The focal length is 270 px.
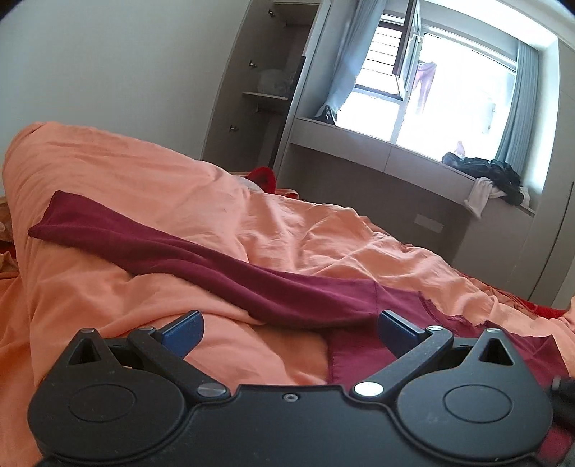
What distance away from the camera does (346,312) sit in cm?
34.2

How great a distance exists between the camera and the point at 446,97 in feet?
6.56

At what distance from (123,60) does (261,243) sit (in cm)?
139.4

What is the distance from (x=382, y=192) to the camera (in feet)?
7.38

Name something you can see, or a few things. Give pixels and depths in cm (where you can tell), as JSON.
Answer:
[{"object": "dark red long-sleeved shirt", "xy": [251, 276], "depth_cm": 32.4}, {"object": "open wardrobe", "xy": [266, 89], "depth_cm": 199.6}, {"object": "orange duvet", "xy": [143, 179], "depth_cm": 50.7}, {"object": "window seat", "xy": [395, 154]}]

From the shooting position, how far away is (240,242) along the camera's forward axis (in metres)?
0.55

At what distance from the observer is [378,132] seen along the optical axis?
7.449 feet

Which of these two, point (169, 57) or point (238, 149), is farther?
point (238, 149)

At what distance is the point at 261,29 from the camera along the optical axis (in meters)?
1.70

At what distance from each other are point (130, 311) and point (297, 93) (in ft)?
5.96

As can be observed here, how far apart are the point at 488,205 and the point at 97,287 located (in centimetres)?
194.6

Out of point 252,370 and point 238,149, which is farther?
point 238,149

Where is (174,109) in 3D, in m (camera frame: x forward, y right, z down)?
(1.490, -0.790, -0.914)

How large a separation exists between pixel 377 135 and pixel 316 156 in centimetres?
61.6

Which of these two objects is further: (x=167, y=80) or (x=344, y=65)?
(x=344, y=65)

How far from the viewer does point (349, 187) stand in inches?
92.81

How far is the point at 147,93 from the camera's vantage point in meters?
1.24

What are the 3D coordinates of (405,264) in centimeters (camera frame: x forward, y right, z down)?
(58.6, 25.8, 3.9)
